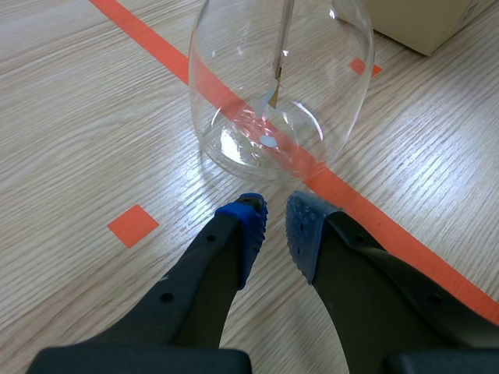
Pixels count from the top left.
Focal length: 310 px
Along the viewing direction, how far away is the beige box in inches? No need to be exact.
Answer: Roughly 10 inches from the viewpoint.
